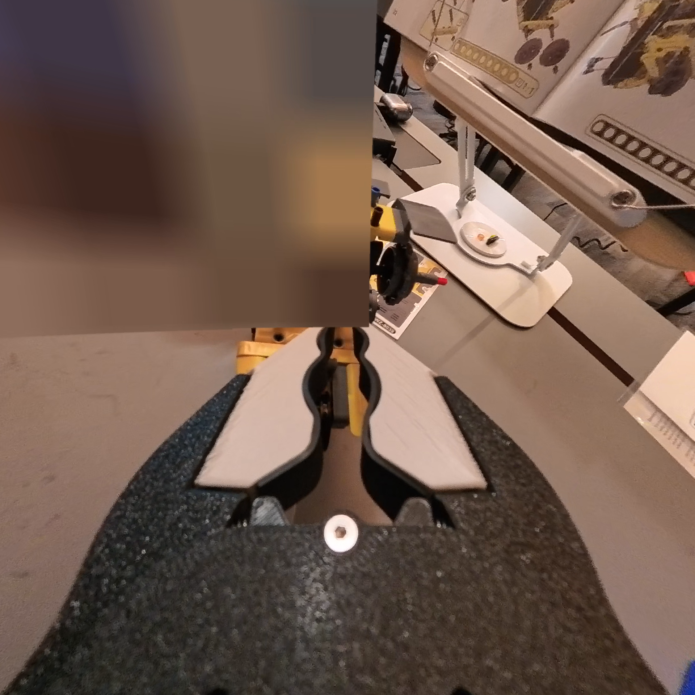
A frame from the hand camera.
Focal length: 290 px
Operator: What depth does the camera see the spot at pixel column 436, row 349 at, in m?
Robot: 0.270 m
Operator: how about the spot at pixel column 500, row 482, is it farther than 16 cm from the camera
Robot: Nope
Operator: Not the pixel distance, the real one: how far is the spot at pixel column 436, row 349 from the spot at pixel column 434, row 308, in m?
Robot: 0.050 m
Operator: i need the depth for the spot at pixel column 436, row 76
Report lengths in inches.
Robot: 9.6 in
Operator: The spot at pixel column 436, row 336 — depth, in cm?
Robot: 27.8 cm
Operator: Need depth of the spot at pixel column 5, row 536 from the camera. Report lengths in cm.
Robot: 14.4 cm
